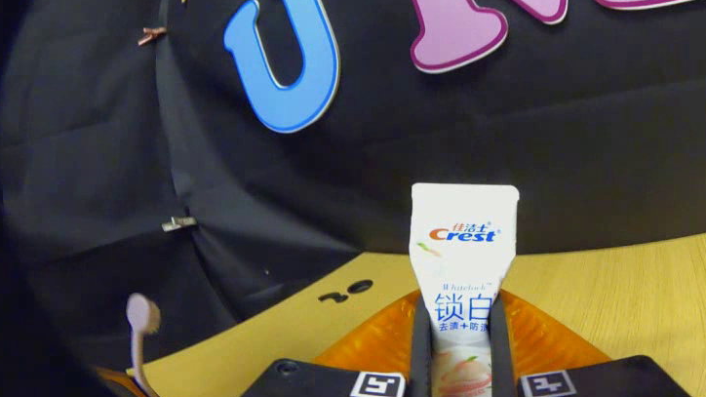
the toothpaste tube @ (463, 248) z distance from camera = 0.123 meters.
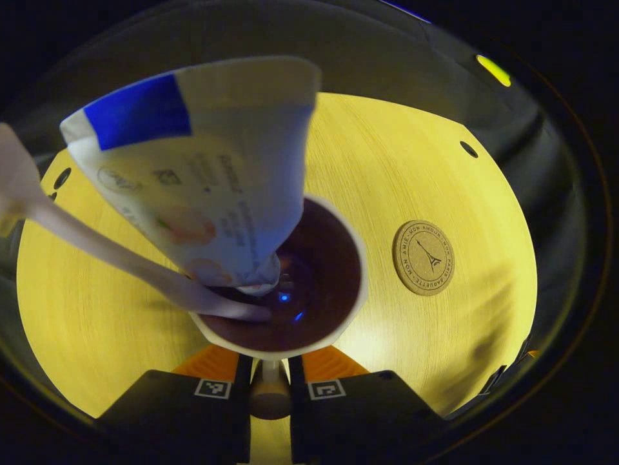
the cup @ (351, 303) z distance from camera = 0.076 meters.
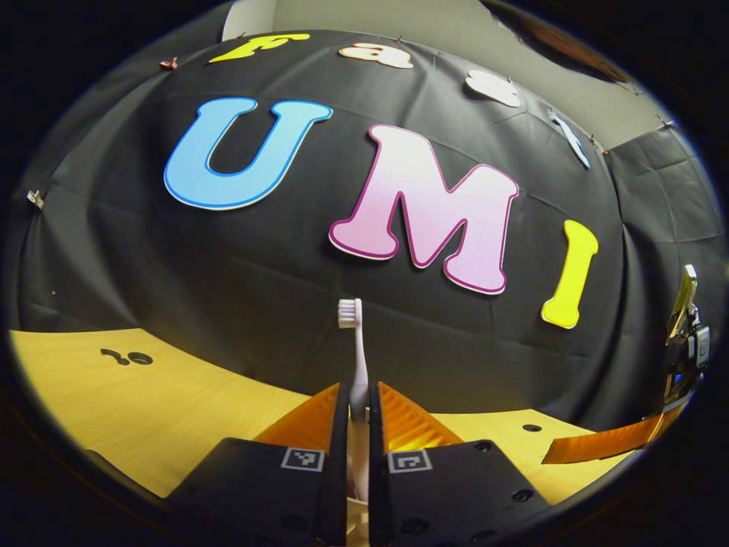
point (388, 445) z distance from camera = 0.071 meters.
